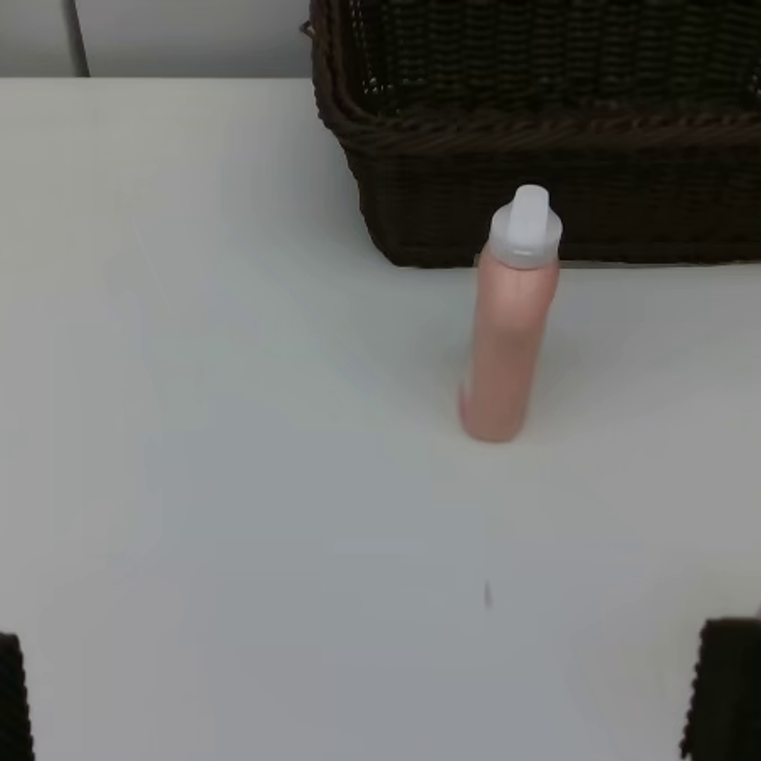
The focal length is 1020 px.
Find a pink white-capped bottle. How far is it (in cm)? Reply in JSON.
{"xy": [511, 321], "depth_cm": 40.8}
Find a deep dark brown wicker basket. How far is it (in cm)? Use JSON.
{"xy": [592, 187], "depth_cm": 49.0}
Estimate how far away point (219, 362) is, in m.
0.500
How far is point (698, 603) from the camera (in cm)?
41.2
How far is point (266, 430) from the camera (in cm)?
47.1
